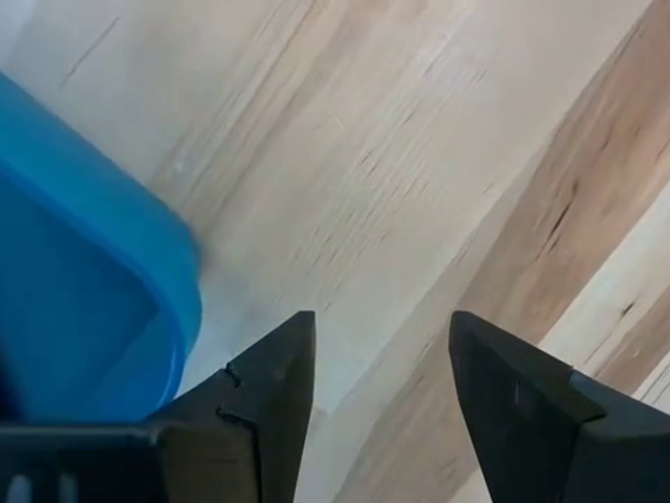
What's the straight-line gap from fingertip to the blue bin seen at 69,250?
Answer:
The distance separating the blue bin seen at 69,250 from the fingertips is 3.7 in.
